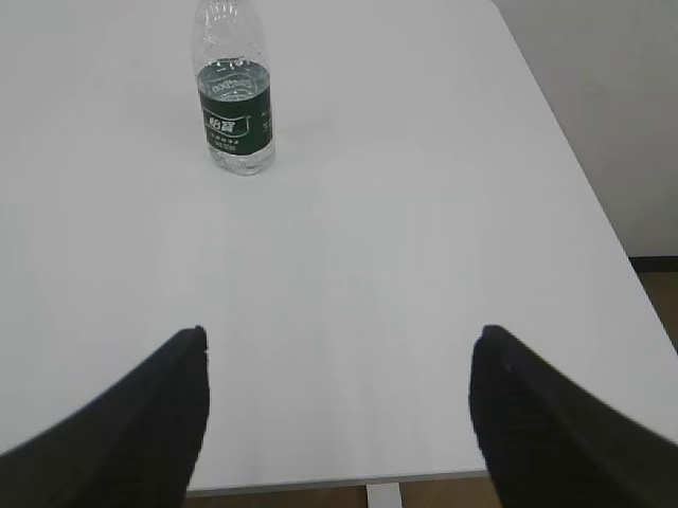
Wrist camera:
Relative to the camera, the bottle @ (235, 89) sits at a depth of 40.4 cm.
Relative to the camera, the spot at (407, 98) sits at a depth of 56.1 cm.
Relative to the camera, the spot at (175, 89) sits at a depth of 53.7 cm.
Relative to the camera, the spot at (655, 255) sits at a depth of 129.6 cm.
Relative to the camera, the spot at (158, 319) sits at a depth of 37.0 cm.
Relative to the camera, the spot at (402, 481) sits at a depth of 31.7 cm.
